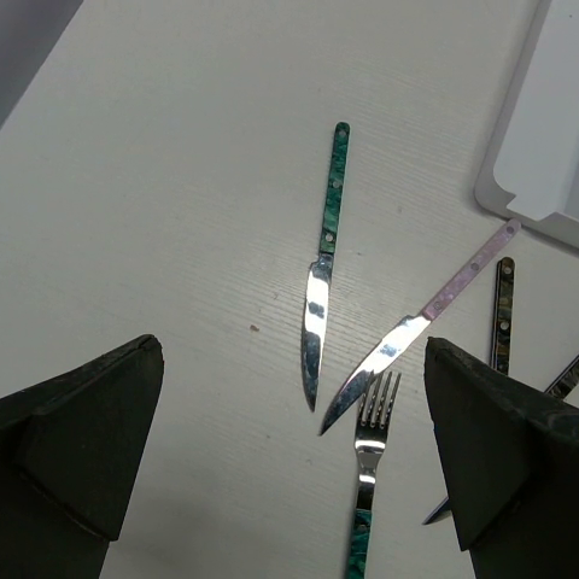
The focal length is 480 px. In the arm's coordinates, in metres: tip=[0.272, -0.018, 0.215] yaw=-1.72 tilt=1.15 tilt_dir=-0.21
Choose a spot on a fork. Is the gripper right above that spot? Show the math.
Fork: at (374, 410)
Where the gripper would land: (267, 388)
Offset right in the image ≈ 0.079 m
Offset up in the image ≈ -0.016 m
Image right, in the arm's axes = (cos(yaw), sin(yaw)) = (cos(-1.72), sin(-1.72)) = (-0.149, -0.989)
Image up, in the arm's axes = (-sin(yaw), cos(yaw)) = (0.989, -0.149)
Move = offset right × image right + offset up × image up = 0.079 × (-0.149, -0.989) + (-0.016) × (0.989, -0.149) = (-0.028, -0.076) m
Goal = tip + move = (0.272, -0.018) + (-0.028, -0.076) = (0.244, -0.094) m
Distance to move = √((-0.028)² + (-0.076)²) = 0.081 m
Lined up (within 0.02 m)? 0.081 ≥ 0.02, so no
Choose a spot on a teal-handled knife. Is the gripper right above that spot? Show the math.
Teal-handled knife: at (321, 270)
Where the gripper would land: (267, 388)
Offset right in the image ≈ 0.040 m
Offset up in the image ≈ 0.090 m
Image right, in the arm's axes = (cos(yaw), sin(yaw)) = (cos(-1.72), sin(-1.72)) = (-0.149, -0.989)
Image up, in the arm's axes = (-sin(yaw), cos(yaw)) = (0.989, -0.149)
Move = offset right × image right + offset up × image up = 0.040 × (-0.149, -0.989) + 0.090 × (0.989, -0.149) = (0.083, -0.053) m
Goal = tip + move = (0.272, -0.018) + (0.083, -0.053) = (0.355, -0.071) m
Distance to move = √(0.083² + (-0.053)²) = 0.098 m
Lined up (within 0.02 m)? 0.098 ≥ 0.02, so no
